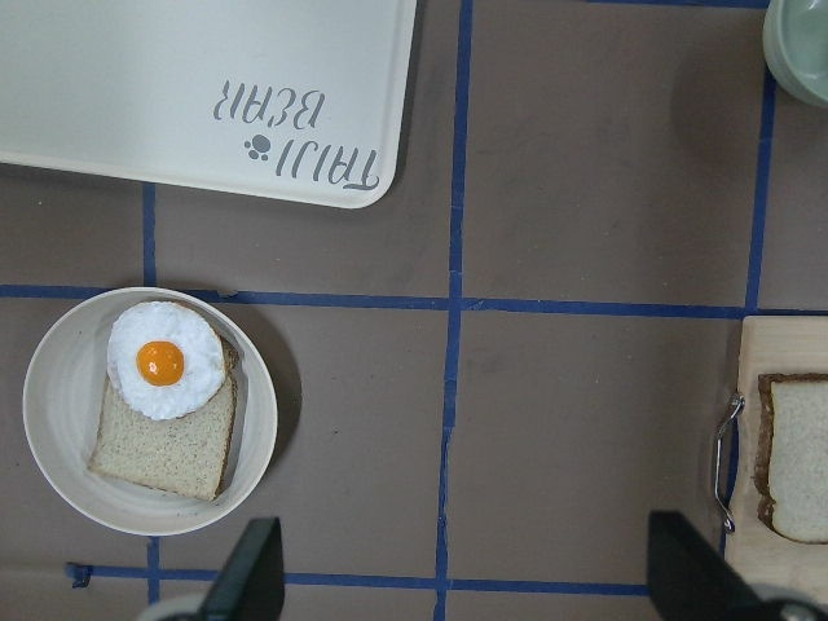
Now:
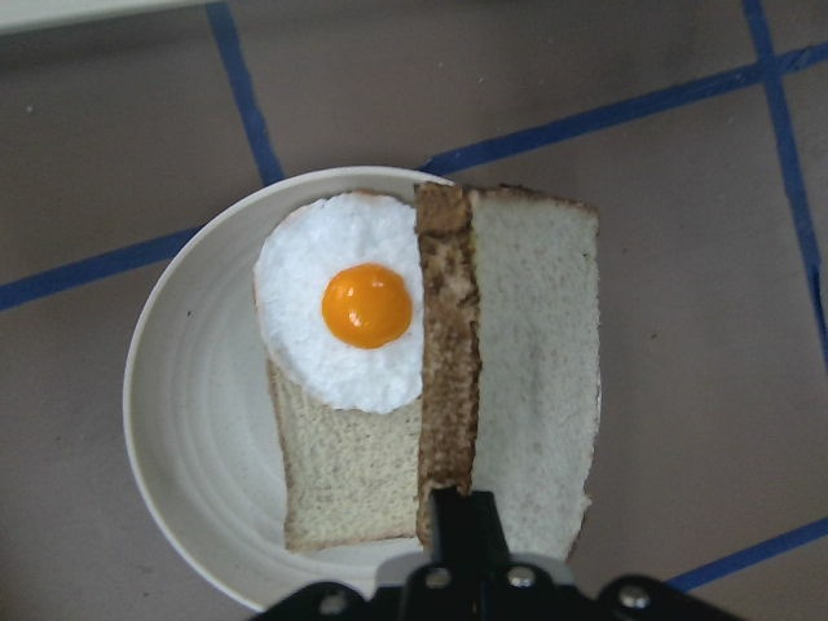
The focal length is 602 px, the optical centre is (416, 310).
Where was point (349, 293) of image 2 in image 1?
[153, 353]
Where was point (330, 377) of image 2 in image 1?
[132, 391]
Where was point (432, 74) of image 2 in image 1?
[252, 248]
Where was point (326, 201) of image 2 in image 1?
[160, 303]
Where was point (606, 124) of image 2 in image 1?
[343, 305]
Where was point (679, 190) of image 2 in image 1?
[377, 356]
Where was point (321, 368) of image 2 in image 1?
[129, 385]
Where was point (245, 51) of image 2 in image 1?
[155, 206]
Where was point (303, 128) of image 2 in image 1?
[173, 255]
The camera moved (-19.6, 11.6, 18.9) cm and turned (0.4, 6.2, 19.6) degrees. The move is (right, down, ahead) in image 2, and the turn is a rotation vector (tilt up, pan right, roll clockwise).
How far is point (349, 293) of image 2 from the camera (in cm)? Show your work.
In image 1: (153, 353)
Lens distortion: small
Without the rotation = (153, 353) rotated by (-0.4, -6.2, -19.6) degrees = (105, 461)
Disparity in x = 105 - 349 = -244 px
Pixels from centre = 105 - 416 = -311 px
Depth = (focal length × move right - pixels from centre × move ahead) / disparity = (602 × (-19.6) - (-311) × 18.9) / (-244) = (-11799.2 - (-5877.9)) / (-244) = -5921.3 / (-244) = 24.3 cm
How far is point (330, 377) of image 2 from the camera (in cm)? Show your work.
In image 1: (132, 391)
Lens distortion: small
Without the rotation = (132, 391) rotated by (-0.4, -6.2, -19.6) degrees = (97, 507)
Disparity in x = 97 - 330 = -233 px
Pixels from centre = 97 - 416 = -319 px
Depth = (focal length × move right - pixels from centre × move ahead) / disparity = (602 × (-19.6) - (-319) × 18.9) / (-233) = (-11799.2 - (-6029.1)) / (-233) = -5770.1 / (-233) = 24.8 cm
